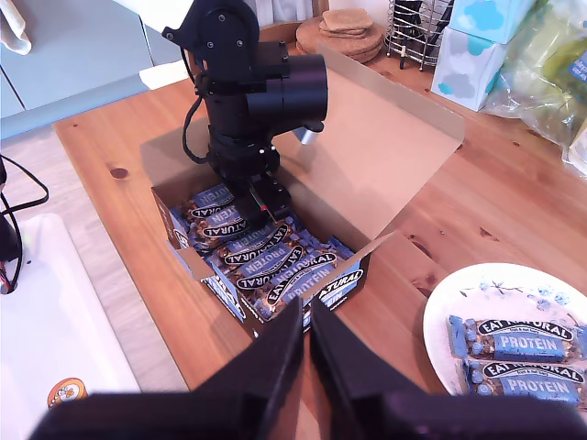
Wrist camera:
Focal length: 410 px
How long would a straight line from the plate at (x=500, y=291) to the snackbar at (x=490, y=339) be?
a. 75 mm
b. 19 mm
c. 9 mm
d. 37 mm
a
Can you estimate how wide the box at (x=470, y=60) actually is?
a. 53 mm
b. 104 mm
b
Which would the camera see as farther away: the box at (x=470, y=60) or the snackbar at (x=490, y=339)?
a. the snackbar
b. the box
b
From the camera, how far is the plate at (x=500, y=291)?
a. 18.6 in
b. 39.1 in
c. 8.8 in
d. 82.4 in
a
